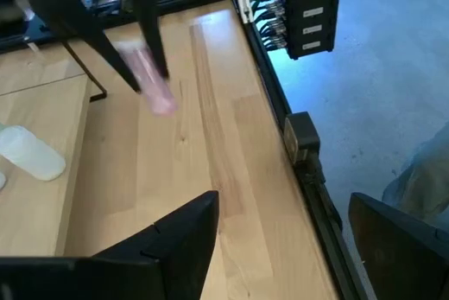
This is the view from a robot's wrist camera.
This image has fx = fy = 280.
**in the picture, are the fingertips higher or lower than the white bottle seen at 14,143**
Lower

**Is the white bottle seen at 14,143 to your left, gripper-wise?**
Yes

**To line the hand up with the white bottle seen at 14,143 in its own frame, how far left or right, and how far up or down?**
10.1 in left, 1.0 in down

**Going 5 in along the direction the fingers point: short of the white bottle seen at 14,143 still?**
Yes

